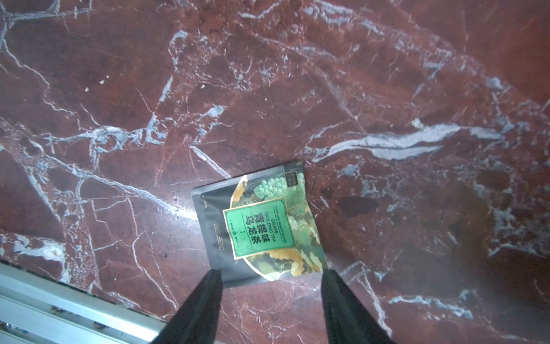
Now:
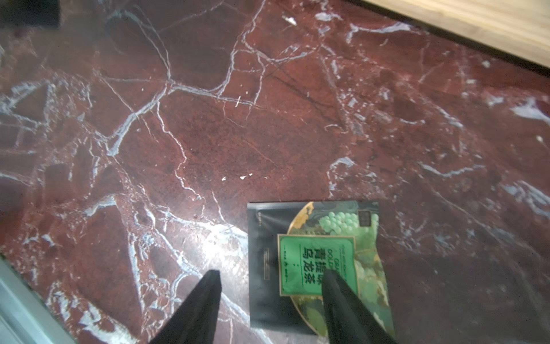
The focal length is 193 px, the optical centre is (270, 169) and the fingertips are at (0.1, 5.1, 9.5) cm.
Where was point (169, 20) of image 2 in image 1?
out of view
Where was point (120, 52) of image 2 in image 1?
out of view
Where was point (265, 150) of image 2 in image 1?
[113, 50]
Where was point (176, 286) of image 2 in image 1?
[78, 192]
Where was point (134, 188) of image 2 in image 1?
[14, 128]
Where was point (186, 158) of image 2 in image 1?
[49, 83]
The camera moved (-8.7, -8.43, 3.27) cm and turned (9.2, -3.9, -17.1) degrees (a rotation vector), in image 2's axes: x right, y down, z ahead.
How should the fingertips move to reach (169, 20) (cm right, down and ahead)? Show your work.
Match in image 1: out of view, so can't triangulate
Depth by eye ≈ 18.5 cm
Right of the camera ≈ -9.6 cm
Down from the camera ≈ -13.3 cm
From the fingertips = (right, down, depth) − fingertips = (-9.6, -13.3, 18.5) − (0.1, 5.1, 9.5) = (-9.7, -18.4, 9.0) cm
Is that point where the fingertips would close? no
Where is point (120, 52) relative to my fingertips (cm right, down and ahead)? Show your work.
Match in image 1: out of view, so can't triangulate
Depth by eye ≈ 18.8 cm
Right of the camera ≈ -14.6 cm
Down from the camera ≈ -10.6 cm
From the fingertips = (right, down, depth) − fingertips = (-14.6, -10.6, 18.8) − (0.1, 5.1, 9.5) = (-14.7, -15.7, 9.3) cm
Is that point where the fingertips would close? no
